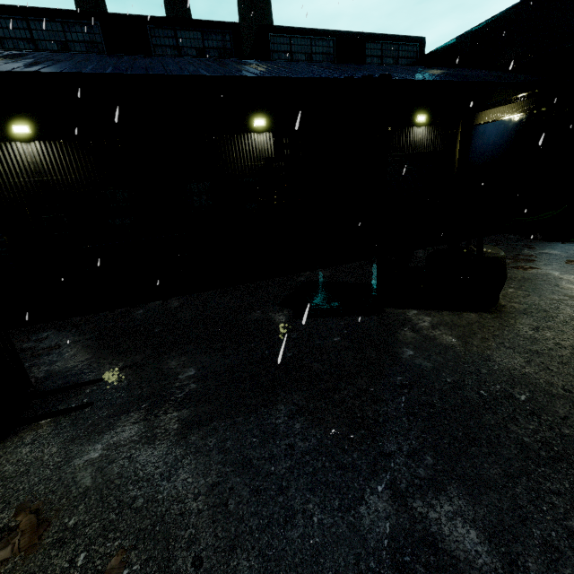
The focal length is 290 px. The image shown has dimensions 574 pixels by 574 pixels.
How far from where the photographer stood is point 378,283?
642 centimetres

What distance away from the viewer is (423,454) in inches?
121

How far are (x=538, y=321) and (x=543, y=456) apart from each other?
135 inches

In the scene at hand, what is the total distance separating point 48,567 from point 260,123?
49.0 feet

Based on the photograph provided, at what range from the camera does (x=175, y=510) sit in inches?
109

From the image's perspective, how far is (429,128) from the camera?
16750 millimetres

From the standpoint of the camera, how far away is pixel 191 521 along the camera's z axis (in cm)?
266

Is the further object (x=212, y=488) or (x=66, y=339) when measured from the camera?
(x=66, y=339)

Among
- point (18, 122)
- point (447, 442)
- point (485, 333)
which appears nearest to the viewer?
point (447, 442)

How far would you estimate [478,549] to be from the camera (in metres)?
2.28

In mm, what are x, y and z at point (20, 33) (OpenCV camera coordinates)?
(-11410, -10835, 12273)

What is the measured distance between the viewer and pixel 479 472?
9.35ft

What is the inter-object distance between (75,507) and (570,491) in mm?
4729

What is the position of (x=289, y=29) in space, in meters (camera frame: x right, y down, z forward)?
(0.12, -13.93, 15.50)

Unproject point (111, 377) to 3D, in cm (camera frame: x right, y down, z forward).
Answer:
(-302, 155, 495)

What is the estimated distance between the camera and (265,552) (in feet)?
7.83

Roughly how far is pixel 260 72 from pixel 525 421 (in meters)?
10.3

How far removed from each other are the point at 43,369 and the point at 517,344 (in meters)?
8.43

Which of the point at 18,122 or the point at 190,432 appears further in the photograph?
the point at 18,122

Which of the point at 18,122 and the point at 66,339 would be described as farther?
the point at 18,122

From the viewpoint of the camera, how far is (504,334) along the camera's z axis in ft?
16.8

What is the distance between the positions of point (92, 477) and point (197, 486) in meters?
1.24

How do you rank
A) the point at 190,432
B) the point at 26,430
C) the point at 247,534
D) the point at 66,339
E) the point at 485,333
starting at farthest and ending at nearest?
the point at 66,339
the point at 485,333
the point at 26,430
the point at 190,432
the point at 247,534
